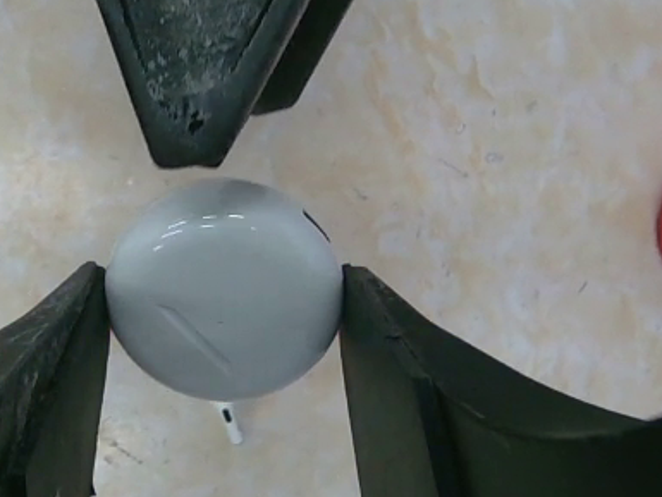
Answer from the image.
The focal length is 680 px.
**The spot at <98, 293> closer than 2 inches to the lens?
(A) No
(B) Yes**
A

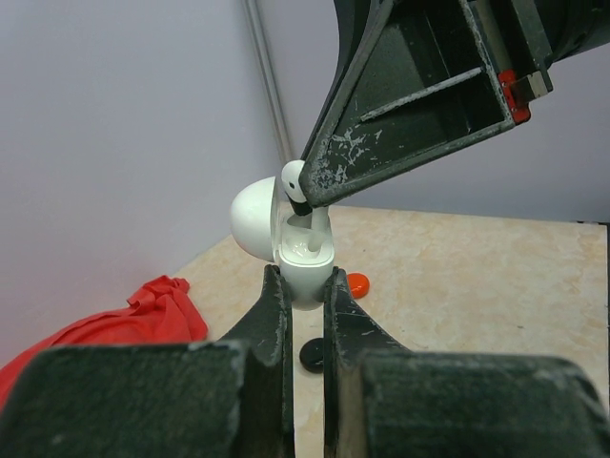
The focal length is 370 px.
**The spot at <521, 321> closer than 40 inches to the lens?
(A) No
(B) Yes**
B

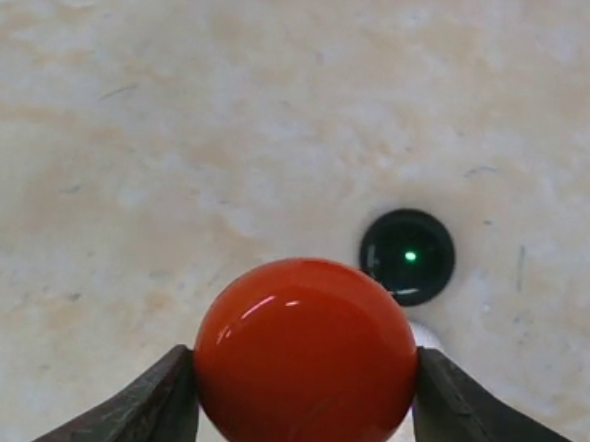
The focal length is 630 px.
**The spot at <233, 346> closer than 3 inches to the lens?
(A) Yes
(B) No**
B

